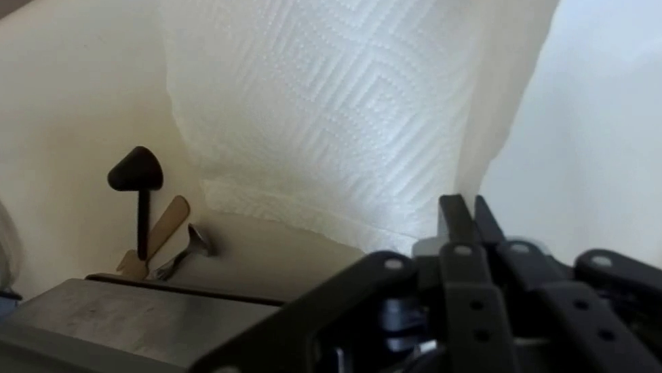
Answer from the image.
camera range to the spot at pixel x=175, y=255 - 41.9 centimeters.
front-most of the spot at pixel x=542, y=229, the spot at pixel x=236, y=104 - The spot at pixel x=236, y=104.
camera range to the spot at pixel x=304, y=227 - 31.5 centimeters.
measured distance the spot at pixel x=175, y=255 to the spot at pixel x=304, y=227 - 15.3 centimeters.
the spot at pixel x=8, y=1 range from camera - 163.4 centimeters.
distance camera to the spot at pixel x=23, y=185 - 57.3 centimeters.
